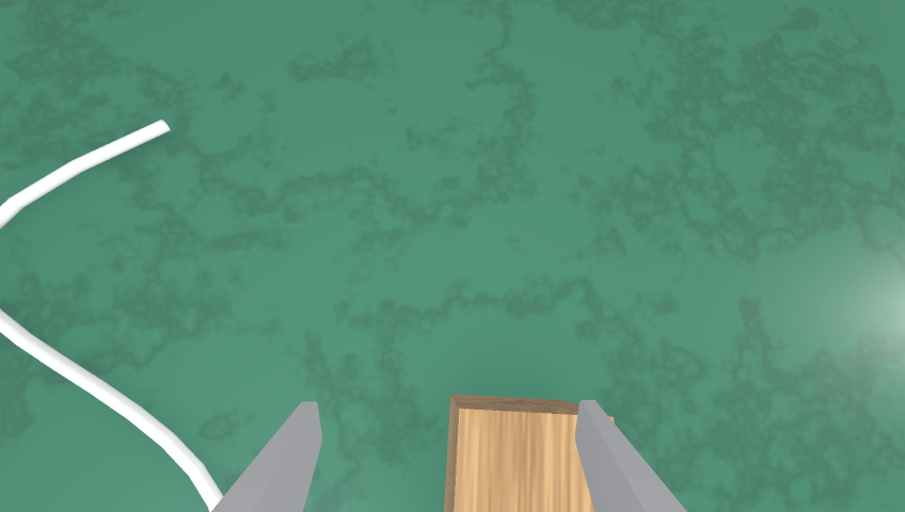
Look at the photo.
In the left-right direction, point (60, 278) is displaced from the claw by 14 cm left.
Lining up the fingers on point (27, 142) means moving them 17 cm left and 5 cm up.
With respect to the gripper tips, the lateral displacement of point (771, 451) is 12 cm right.
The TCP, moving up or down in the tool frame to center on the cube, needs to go 2 cm down.
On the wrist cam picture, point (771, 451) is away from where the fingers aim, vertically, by 6 cm down.
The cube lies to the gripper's right.
